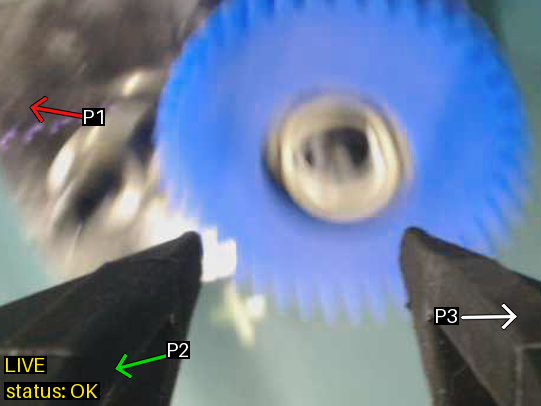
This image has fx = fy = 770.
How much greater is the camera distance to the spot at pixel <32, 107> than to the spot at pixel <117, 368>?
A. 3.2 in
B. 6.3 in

B

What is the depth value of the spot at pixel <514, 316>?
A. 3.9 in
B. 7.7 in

A

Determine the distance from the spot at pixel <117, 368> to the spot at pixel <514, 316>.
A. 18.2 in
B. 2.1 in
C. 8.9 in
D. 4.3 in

B

